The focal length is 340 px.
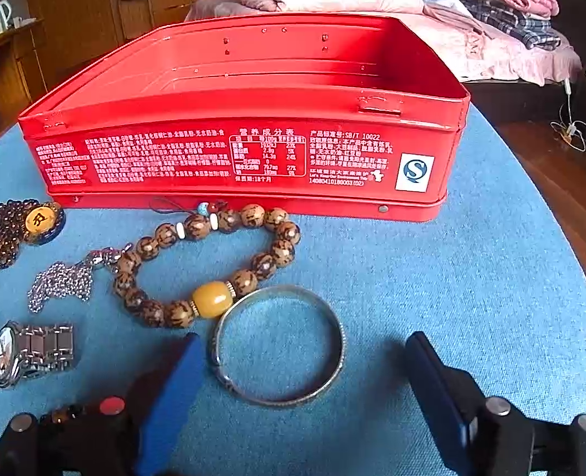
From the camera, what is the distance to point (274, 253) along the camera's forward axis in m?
0.143

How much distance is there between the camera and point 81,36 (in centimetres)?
266.4

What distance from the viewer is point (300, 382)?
0.366ft

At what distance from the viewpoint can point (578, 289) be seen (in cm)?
13.2

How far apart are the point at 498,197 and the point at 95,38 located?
13.243 ft

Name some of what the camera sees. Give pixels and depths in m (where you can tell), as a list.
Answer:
- wristwatch (18, 353)
- silver bangle (277, 345)
- open red tin (243, 150): 0.150 m
- wooden bead bracelet (204, 268)

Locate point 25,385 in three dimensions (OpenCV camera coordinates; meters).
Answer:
(-0.120, 0.063, 0.106)

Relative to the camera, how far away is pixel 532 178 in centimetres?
108.5

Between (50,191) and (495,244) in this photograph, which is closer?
(495,244)

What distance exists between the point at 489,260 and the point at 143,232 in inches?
6.97

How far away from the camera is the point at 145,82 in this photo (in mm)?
291

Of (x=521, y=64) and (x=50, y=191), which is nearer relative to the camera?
(x=50, y=191)

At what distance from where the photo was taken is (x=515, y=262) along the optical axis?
0.146 meters

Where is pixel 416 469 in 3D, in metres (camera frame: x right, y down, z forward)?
(0.039, 0.074, 0.086)

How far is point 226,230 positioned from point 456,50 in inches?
49.25

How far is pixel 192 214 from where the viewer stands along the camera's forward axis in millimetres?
175

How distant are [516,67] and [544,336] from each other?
1.586 m

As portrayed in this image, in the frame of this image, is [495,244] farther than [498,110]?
No
